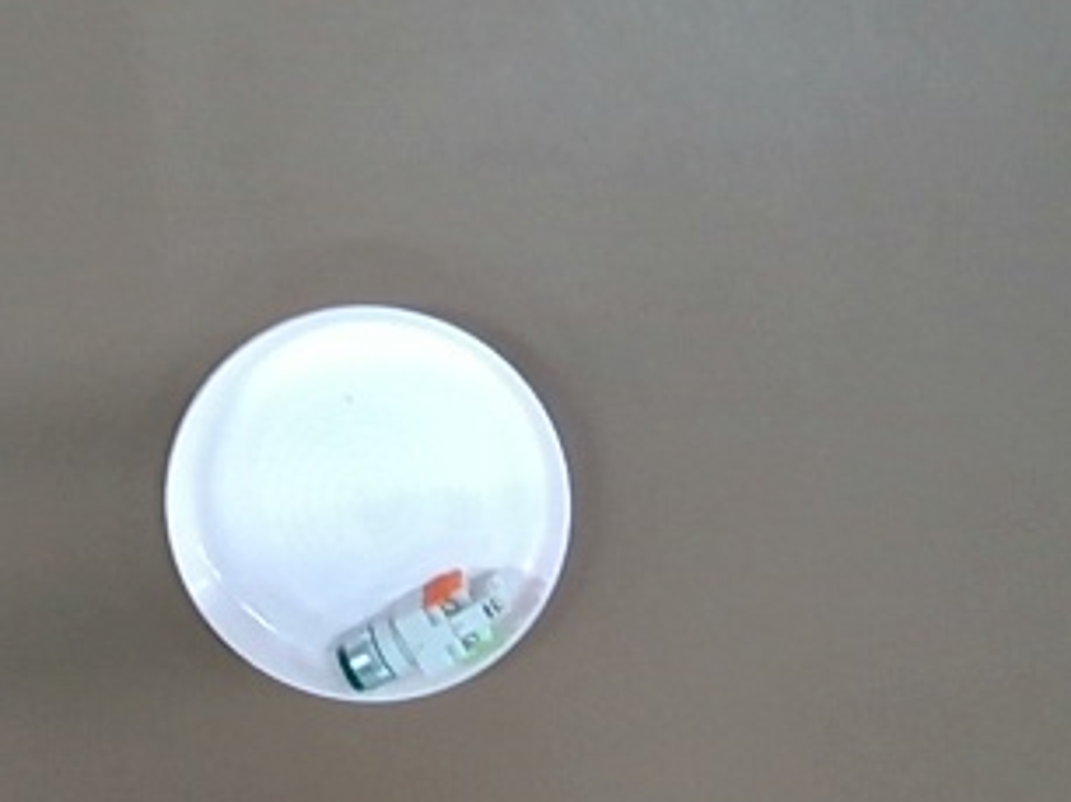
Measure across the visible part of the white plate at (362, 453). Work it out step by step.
Actual size ≈ 18.4 cm
Opposite edges: (166, 504), (568, 504)
Size in the image = 568 - 166 = 402 px
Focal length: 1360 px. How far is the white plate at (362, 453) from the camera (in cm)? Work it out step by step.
Depth = focal length × actual size / size in the image = 1360 × 18.4 / 402 = 62.2 cm
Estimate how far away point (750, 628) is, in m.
0.636
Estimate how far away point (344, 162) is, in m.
0.605
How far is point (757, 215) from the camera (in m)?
0.603
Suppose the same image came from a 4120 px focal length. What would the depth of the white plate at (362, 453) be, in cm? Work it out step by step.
Depth = focal length × actual size / size in the image = 4120 × 18.4 / 402 = 188.6 cm
